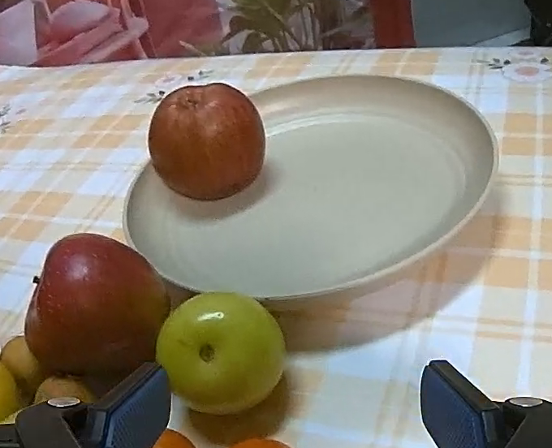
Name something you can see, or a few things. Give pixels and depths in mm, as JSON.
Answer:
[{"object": "green apple", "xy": [220, 351], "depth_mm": 210}]

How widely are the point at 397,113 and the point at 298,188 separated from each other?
8.1cm

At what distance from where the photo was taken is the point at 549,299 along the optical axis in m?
0.238

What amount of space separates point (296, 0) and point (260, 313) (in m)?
0.820

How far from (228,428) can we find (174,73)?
37.7 centimetres

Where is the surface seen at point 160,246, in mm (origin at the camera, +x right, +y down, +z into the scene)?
(-60, 12, 313)

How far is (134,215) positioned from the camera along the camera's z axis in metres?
0.319

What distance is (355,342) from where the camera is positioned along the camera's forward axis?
24.7cm

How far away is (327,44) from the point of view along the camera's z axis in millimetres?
1006

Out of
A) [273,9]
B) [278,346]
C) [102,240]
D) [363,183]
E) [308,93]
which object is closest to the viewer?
[278,346]

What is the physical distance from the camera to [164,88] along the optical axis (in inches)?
19.87

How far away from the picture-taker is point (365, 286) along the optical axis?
0.781ft

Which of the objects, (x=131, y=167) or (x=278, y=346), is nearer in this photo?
(x=278, y=346)

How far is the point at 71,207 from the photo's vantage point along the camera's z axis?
1.260 ft

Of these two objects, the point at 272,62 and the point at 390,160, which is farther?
the point at 272,62

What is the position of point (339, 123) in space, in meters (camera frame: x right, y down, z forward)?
(0.040, -0.063, 0.374)

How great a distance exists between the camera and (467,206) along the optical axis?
0.868 ft

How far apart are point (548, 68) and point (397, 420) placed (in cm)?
30.3
